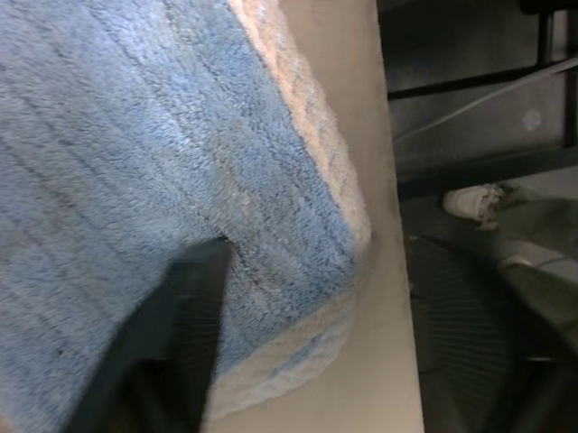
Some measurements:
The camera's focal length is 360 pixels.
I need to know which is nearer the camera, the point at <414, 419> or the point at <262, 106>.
The point at <262, 106>
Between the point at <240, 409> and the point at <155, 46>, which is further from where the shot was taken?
The point at <240, 409>
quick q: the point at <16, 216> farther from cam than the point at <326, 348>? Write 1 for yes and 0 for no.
0
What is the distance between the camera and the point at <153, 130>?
8.8 centimetres
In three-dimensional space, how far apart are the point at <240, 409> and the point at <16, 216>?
8.4 centimetres
